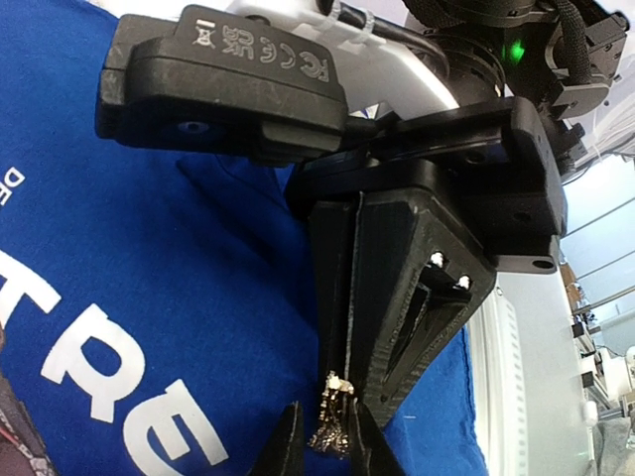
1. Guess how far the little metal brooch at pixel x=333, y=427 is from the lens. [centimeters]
9.1 cm
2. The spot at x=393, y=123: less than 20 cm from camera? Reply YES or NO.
YES
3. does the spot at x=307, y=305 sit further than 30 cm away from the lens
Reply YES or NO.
NO
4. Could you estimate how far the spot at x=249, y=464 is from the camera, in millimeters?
94 mm
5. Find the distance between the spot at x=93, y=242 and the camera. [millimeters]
93 mm
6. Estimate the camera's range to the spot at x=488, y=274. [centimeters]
11.4 cm
